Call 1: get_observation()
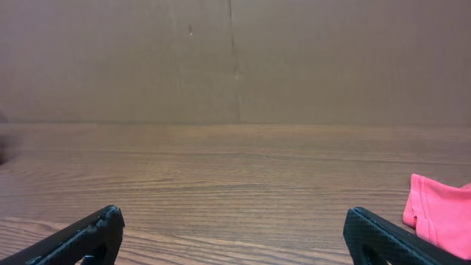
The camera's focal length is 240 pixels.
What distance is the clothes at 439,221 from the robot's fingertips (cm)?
34.2
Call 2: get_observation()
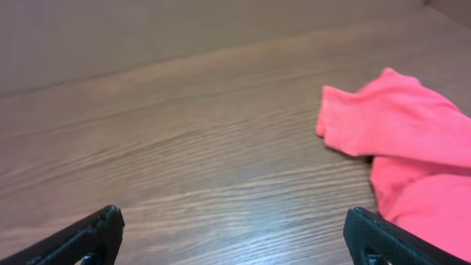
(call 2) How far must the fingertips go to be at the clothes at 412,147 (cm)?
29.0
